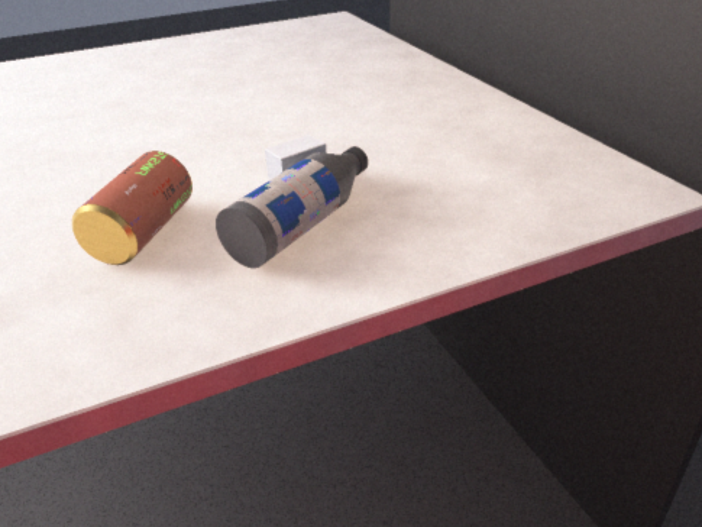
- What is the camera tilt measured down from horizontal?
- 35°
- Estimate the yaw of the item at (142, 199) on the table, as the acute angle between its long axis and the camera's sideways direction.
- 76°
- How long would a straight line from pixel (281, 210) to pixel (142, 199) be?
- 135 millimetres
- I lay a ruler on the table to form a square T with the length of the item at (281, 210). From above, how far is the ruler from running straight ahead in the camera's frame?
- 56°
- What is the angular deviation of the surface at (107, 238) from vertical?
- 0°
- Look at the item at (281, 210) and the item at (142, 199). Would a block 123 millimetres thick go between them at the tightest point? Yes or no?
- no
